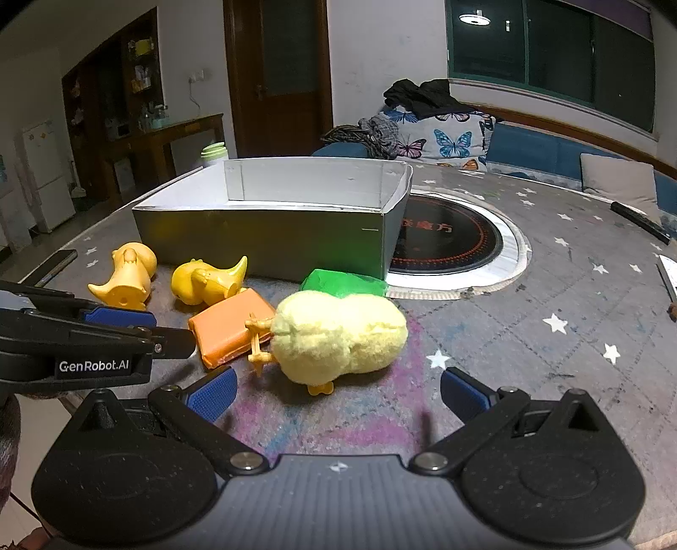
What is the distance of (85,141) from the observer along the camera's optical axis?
2.798 metres

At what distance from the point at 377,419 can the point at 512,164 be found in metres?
1.924

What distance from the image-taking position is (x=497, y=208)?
42.3 cm

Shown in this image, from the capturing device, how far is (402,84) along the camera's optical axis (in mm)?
1572

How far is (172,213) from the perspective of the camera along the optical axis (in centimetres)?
26.8

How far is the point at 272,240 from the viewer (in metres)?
0.258

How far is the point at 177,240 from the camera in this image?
11.49 inches

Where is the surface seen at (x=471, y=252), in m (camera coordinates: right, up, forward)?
(0.147, 0.045, 0.321)

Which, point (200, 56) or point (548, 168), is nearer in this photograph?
point (548, 168)

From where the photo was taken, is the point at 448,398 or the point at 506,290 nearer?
the point at 448,398

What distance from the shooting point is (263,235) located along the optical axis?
25.7cm

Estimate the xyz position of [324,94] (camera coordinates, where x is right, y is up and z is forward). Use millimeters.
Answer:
(-78, 1373, 1869)

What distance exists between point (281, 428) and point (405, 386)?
0.258 feet

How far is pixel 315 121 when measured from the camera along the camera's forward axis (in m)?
2.150

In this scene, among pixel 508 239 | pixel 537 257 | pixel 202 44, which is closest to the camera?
pixel 537 257

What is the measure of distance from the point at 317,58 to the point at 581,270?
235.9 centimetres

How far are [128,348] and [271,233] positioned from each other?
164mm

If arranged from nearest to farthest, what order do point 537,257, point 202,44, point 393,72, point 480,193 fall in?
point 537,257, point 480,193, point 393,72, point 202,44

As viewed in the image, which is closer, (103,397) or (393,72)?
(103,397)

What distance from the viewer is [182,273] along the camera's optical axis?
0.792 ft

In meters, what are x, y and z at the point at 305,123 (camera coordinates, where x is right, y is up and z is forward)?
(-0.235, 1.320, 2.189)

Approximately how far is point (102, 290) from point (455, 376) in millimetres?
275

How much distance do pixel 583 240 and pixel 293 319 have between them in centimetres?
41.8
